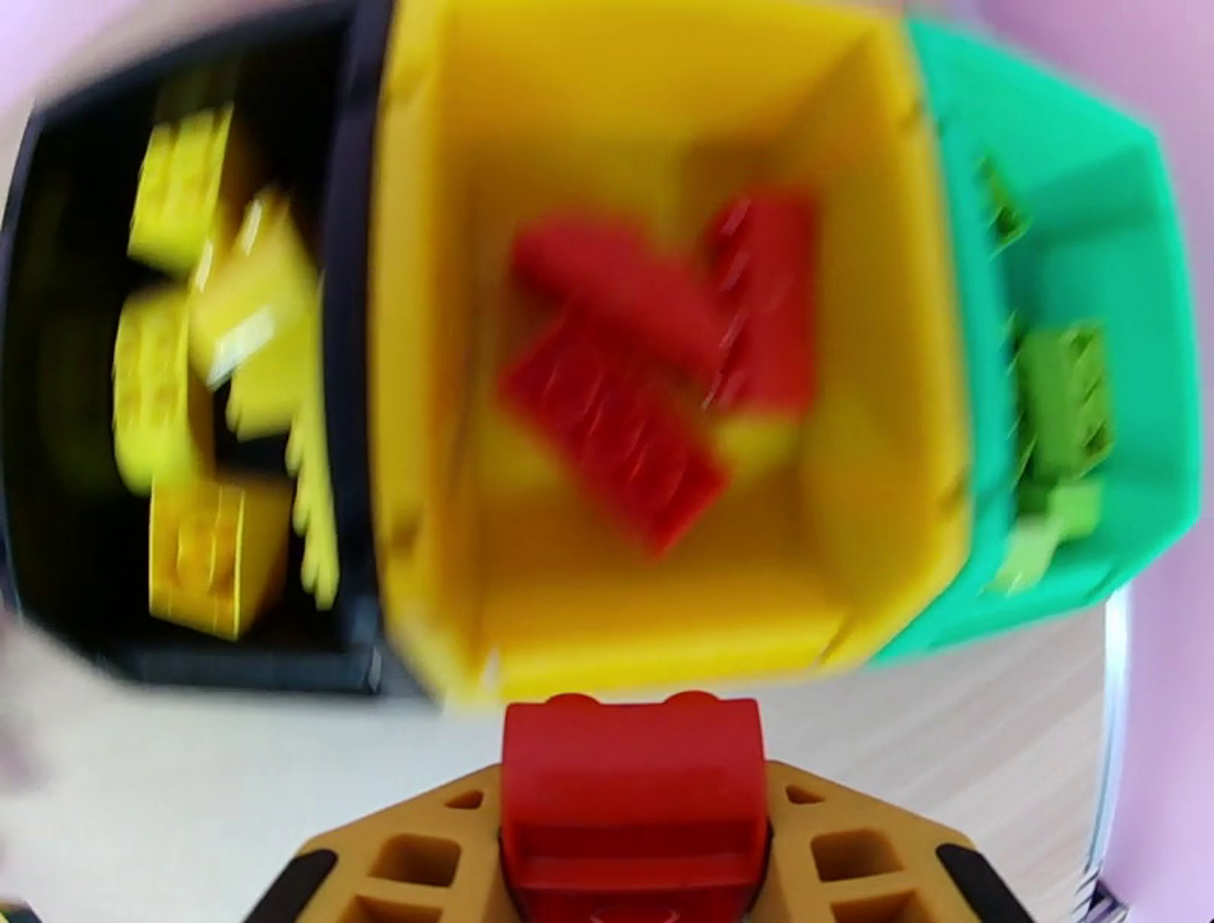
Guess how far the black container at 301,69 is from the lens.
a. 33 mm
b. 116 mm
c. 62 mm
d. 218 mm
b

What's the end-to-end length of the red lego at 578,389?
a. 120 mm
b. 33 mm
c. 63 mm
c

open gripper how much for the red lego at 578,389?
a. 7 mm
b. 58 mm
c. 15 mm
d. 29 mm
d

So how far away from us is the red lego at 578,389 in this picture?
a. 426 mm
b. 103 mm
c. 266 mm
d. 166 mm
d

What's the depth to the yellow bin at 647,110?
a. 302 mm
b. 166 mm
b

